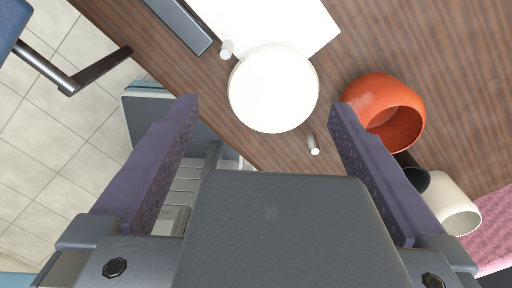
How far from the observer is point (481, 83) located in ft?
1.831

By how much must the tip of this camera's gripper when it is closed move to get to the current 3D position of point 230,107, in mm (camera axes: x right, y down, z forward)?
(-62, -60, 430)

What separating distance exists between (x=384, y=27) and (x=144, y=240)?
1.861ft

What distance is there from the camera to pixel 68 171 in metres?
1.680

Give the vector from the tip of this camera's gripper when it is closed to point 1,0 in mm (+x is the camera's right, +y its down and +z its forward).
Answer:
(-261, -123, 102)

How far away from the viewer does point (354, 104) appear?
1.640ft

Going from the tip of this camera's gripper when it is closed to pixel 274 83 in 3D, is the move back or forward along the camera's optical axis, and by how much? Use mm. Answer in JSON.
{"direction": "forward", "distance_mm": 360}

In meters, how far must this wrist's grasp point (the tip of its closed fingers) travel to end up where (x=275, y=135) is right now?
0.470

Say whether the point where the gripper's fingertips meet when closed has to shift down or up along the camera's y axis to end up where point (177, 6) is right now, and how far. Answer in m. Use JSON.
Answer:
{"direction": "up", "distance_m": 0.220}

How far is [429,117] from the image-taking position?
60.3 centimetres

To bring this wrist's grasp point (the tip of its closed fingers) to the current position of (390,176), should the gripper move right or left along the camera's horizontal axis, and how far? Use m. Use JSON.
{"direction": "right", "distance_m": 0.047}

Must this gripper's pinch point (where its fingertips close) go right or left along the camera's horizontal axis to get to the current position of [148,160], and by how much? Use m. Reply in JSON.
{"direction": "left", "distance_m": 0.046}

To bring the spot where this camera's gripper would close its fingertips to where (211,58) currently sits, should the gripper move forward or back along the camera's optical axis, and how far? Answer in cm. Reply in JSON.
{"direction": "forward", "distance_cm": 37.1}

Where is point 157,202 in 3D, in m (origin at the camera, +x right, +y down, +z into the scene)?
(-0.037, 0.022, 0.100)

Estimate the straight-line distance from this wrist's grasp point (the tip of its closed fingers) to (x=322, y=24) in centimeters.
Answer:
39.9

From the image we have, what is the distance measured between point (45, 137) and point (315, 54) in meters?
1.675

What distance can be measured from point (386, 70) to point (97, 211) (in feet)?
1.922

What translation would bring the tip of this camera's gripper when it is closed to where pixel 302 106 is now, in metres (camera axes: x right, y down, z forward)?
(0.091, -0.056, 0.386)

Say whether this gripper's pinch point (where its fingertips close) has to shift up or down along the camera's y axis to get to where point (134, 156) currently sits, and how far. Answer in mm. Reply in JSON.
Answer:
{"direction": "down", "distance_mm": 26}

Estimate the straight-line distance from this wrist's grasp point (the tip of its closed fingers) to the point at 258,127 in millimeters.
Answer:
419
